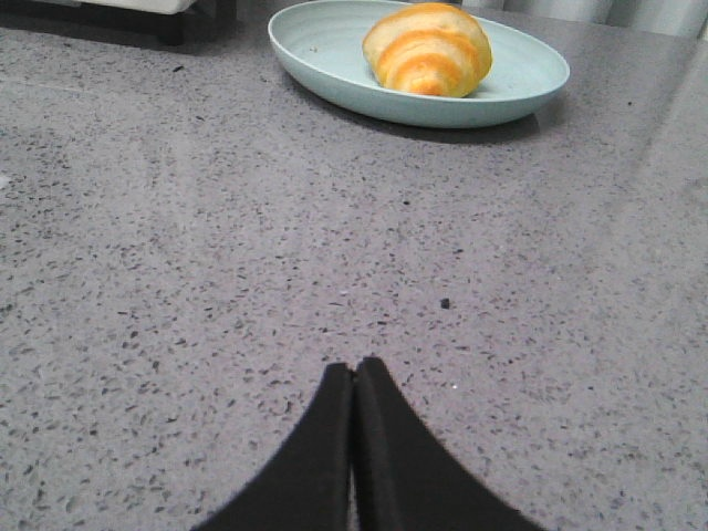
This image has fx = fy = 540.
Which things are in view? A pale blue-green plate, a golden pastry, a speckled countertop, dark gripper tips and part of a light and dark object at the top left.
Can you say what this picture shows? A wrist or gripper camera looks across a speckled countertop, with the dark tips of a gripper at the bottom and a croissant-like pastry on a pale plate near the top.
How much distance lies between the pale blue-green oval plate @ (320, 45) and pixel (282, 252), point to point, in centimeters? 24.7 cm
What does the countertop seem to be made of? It looks like granite or a similar speckled stone.
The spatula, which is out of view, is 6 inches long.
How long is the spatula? 6 inches
